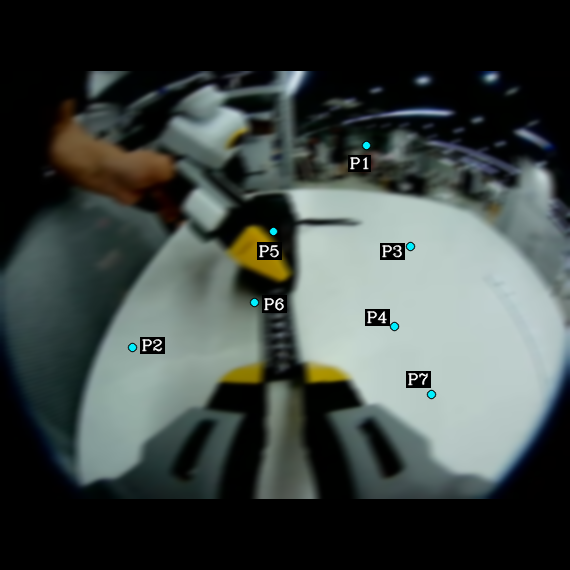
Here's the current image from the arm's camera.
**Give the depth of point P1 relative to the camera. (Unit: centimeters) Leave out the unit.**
409.1

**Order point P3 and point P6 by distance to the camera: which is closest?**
point P6

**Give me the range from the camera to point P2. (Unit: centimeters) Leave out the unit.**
13.6

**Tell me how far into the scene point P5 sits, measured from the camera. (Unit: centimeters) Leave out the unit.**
15.9

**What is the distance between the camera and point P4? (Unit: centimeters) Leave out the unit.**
14.7

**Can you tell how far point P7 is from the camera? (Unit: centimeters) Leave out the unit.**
9.3

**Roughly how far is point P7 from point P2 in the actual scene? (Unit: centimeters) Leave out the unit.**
27.1

